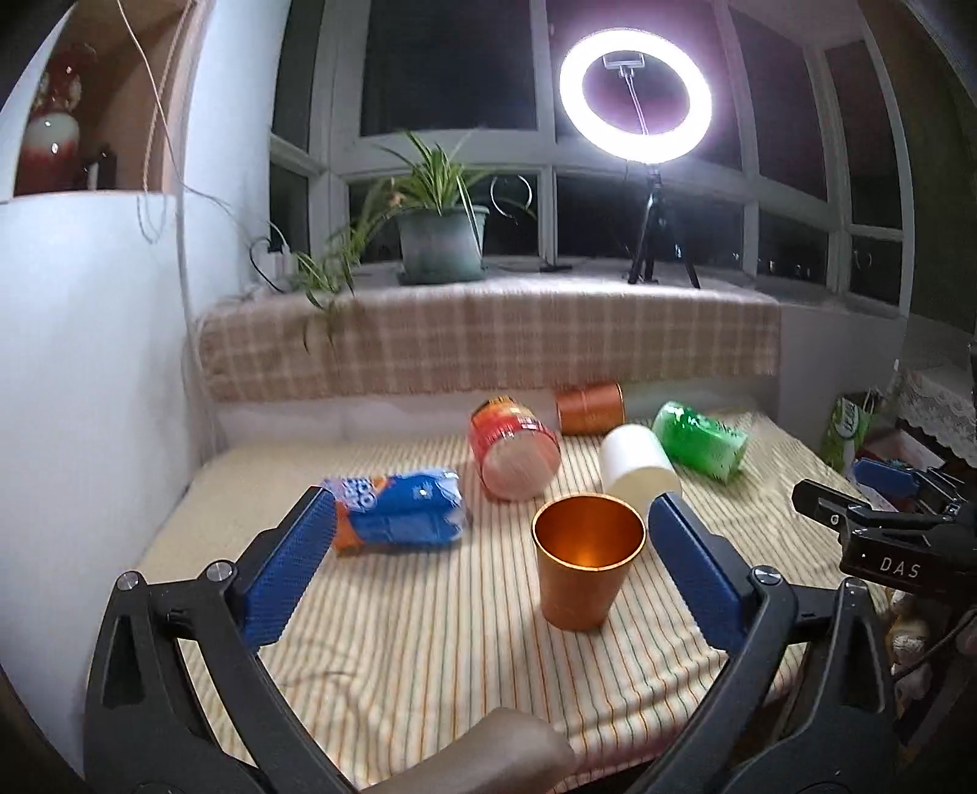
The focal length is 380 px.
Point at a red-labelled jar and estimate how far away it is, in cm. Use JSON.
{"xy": [517, 453], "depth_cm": 36.0}
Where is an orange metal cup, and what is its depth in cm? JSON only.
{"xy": [588, 539], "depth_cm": 25.5}
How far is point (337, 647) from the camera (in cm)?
20.7
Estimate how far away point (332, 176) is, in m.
1.00
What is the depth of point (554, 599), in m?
0.22
